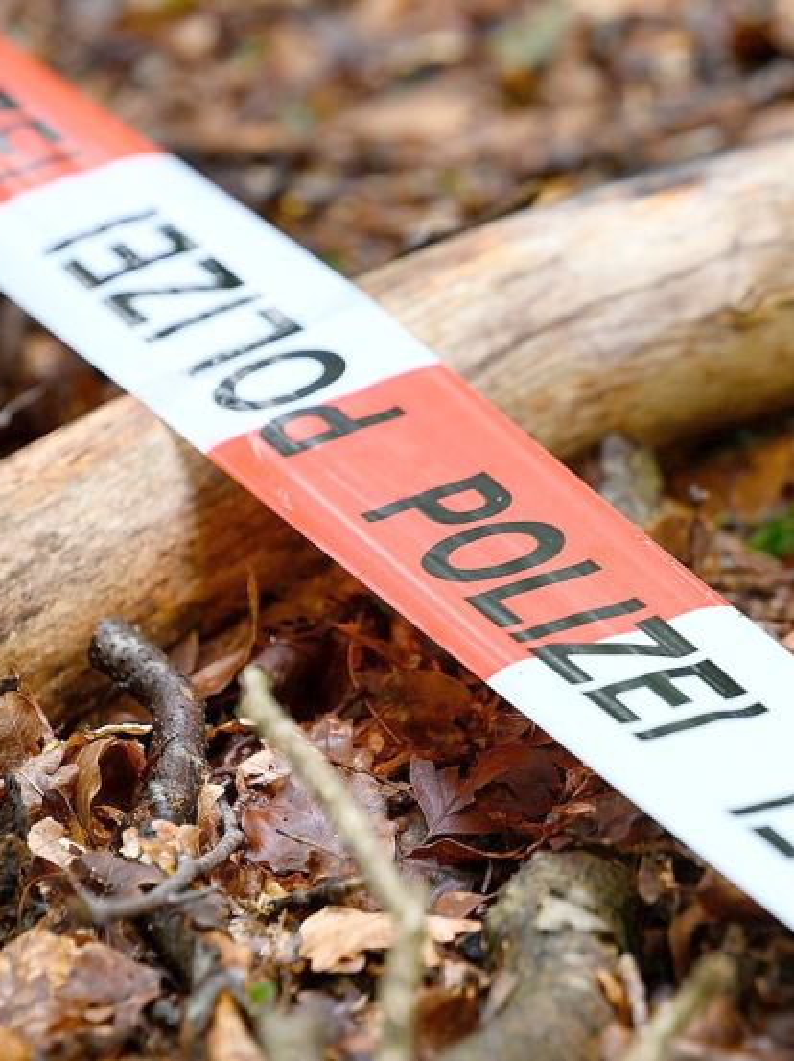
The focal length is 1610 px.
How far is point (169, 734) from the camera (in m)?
2.520
